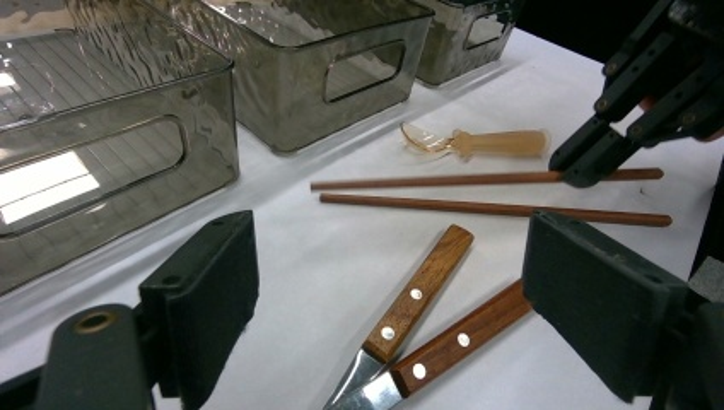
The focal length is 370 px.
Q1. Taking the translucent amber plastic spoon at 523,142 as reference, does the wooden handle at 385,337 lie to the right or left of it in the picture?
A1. left

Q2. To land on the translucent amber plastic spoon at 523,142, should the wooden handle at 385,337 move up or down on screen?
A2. up

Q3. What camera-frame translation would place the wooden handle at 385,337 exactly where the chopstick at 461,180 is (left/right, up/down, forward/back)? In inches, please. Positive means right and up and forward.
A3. 2.4, 3.0, 4.0

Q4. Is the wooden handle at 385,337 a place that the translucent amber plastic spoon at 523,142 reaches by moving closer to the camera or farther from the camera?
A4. closer

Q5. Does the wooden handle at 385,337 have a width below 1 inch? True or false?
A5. True

